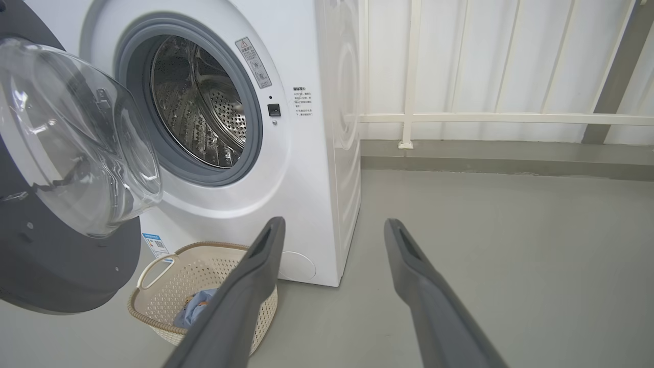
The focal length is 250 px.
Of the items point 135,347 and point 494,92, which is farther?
point 494,92

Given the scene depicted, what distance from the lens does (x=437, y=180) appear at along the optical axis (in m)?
1.051

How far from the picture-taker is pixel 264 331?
52.2cm

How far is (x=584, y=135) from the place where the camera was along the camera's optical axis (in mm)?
1077

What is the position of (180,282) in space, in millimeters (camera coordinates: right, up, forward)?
(-349, -239, 597)

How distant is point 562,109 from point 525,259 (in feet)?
2.469

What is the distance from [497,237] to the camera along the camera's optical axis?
728 millimetres

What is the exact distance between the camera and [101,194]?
292 millimetres

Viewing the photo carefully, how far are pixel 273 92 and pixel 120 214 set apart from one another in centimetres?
28.1

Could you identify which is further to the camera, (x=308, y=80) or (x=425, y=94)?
(x=425, y=94)

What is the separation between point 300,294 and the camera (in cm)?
61.8

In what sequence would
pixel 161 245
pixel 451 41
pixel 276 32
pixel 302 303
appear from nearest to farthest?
pixel 276 32, pixel 302 303, pixel 161 245, pixel 451 41

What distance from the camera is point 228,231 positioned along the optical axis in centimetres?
59.3

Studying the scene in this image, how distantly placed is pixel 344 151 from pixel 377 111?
28.37 inches

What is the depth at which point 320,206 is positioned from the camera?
0.491 metres

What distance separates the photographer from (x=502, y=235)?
2.393ft

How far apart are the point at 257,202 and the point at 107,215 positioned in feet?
0.884

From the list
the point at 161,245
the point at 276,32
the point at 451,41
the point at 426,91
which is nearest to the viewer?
the point at 276,32

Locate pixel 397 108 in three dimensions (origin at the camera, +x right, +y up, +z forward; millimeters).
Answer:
(330, 344, 1171)

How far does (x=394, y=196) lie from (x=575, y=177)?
73.3cm

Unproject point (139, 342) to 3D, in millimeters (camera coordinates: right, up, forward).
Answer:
(-413, -355, 539)

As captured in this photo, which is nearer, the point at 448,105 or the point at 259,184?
the point at 259,184

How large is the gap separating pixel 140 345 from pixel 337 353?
17.03 inches
